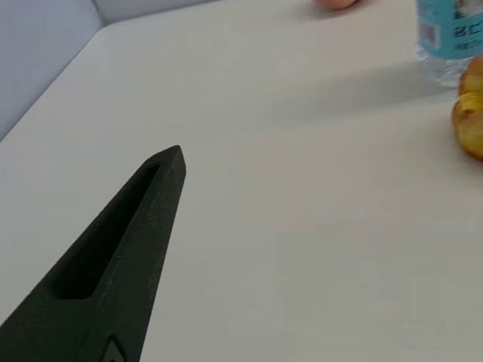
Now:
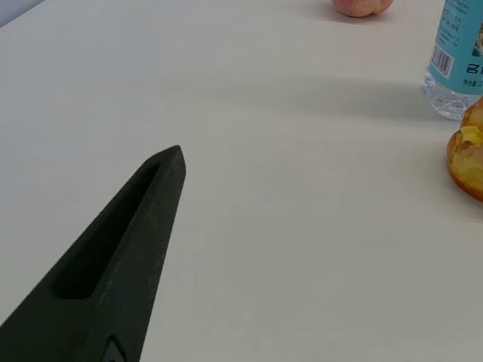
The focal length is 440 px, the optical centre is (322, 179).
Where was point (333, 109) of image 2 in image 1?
[332, 109]
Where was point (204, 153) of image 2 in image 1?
[216, 187]
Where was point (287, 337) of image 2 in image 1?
[321, 352]
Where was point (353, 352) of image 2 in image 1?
[387, 354]
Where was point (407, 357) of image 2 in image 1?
[443, 347]
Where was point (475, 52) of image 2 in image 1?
[457, 15]
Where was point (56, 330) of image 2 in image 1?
on the gripper
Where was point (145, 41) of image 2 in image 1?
[147, 92]
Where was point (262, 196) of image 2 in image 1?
[277, 217]
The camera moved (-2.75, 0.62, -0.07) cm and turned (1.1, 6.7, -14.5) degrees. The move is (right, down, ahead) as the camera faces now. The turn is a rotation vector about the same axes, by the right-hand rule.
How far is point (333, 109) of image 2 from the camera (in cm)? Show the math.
Same point in image 1: (332, 109)
Lens distortion: small
With the camera's turn undone = (332, 109) rotated by (-1.1, -6.7, 14.5) degrees = (297, 116)
Shift in x = 297 - 333 = -36 px
Pixels from centre = 297 - 322 = -25 px
Depth = (focal length * move right - pixels from centre * move ahead) / shift = (440 * (-2.75) - (-25) * (-0.07)) / (-36) = (-1210 - 1.75) / (-36) = -1211.75 / (-36) = 33.7 cm
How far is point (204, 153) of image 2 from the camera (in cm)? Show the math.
Same point in image 1: (216, 187)
Lens distortion: small
With the camera's turn undone = (216, 187) rotated by (-1.1, -6.7, 14.5) degrees = (161, 161)
Shift in x = 161 - 204 = -43 px
Pixels from centre = 161 - 322 = -161 px
Depth = (focal length * move right - pixels from centre * move ahead) / shift = (440 * (-2.75) - (-161) * (-0.07)) / (-43) = (-1210 - 11.27) / (-43) = -1221.27 / (-43) = 28.4 cm
